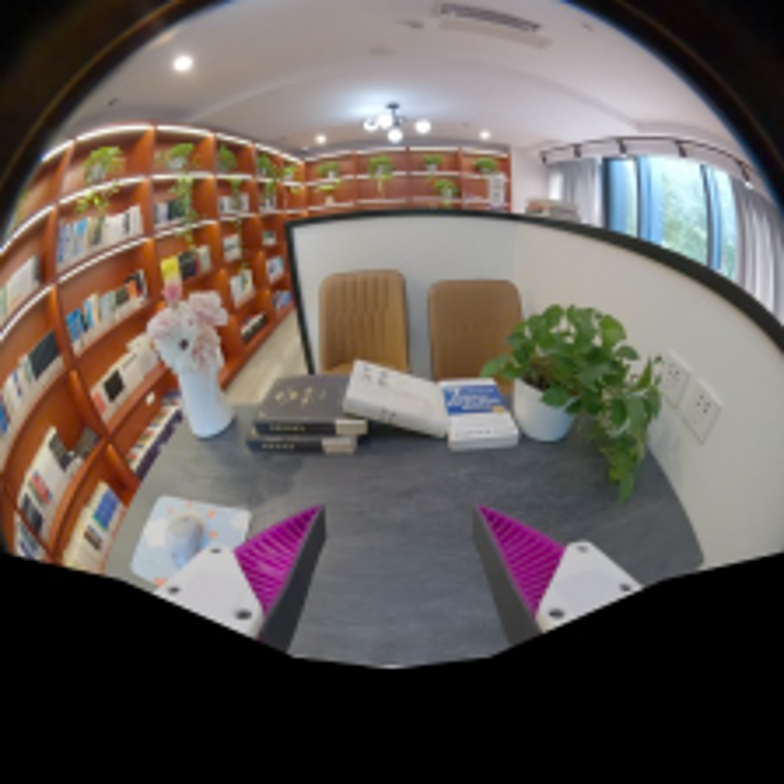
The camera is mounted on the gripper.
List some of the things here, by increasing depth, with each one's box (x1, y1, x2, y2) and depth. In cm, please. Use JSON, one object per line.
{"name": "white computer mouse", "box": [164, 511, 203, 567], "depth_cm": 37.3}
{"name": "green potted plant", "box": [480, 304, 662, 500], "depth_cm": 42.8}
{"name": "white flower vase", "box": [511, 378, 574, 441], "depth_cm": 56.0}
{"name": "book", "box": [245, 430, 357, 455], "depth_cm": 59.0}
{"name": "book", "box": [343, 360, 448, 438], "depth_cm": 60.0}
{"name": "white flower vase", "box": [178, 371, 234, 438], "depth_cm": 61.5}
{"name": "book", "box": [252, 374, 368, 438], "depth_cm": 62.1}
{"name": "book", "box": [438, 378, 518, 452], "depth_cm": 62.4}
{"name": "brown leather chair", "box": [427, 280, 522, 382], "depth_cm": 115.7}
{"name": "brown leather chair", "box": [318, 270, 410, 374], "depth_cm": 139.6}
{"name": "grey curtain", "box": [550, 158, 602, 228], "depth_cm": 262.5}
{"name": "green potted plant", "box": [472, 158, 500, 175], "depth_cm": 347.2}
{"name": "green potted plant", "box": [368, 154, 392, 196], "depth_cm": 363.1}
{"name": "green potted plant", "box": [430, 178, 458, 206], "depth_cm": 379.3}

